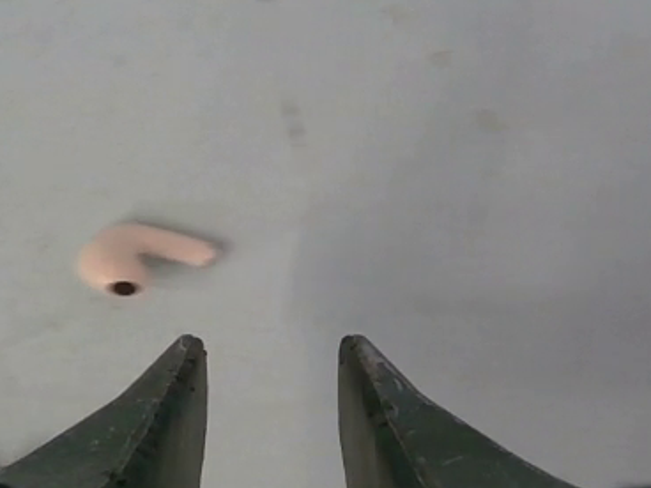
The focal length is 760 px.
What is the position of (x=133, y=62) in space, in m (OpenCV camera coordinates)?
(-0.043, -0.041, 0.169)

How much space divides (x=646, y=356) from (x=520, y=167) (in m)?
0.07

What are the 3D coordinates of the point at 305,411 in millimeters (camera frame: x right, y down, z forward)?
(-6, 44, 200)

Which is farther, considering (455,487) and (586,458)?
(586,458)

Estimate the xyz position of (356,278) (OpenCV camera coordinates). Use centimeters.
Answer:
(0.7, 0.9, 19.3)

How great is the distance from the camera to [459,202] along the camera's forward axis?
193mm

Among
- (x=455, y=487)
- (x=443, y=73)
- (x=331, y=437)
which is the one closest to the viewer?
(x=455, y=487)

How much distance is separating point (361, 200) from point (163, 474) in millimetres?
97

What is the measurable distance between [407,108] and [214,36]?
48mm

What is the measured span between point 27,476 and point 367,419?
2.16 inches

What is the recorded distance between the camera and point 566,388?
213 millimetres

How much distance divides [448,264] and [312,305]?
3.6cm

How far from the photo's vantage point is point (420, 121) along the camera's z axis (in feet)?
0.61

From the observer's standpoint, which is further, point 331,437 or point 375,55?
point 331,437

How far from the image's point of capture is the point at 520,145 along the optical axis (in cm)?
19.2

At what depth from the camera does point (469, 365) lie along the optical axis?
206mm

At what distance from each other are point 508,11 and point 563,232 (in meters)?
0.06

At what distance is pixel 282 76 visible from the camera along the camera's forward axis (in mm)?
177

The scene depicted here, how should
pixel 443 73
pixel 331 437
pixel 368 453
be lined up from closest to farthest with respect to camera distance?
pixel 368 453 < pixel 443 73 < pixel 331 437

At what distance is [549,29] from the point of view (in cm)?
18.6

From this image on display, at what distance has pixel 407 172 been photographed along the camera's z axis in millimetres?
188

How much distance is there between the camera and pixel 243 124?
0.18 metres
